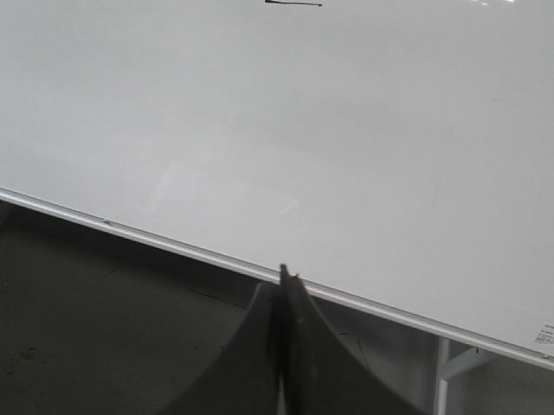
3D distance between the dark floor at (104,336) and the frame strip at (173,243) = 30.7 inches
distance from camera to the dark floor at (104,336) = 45.1 inches
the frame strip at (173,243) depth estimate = 20.3 inches
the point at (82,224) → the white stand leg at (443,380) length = 35.9 inches
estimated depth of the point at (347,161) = 16.6 inches
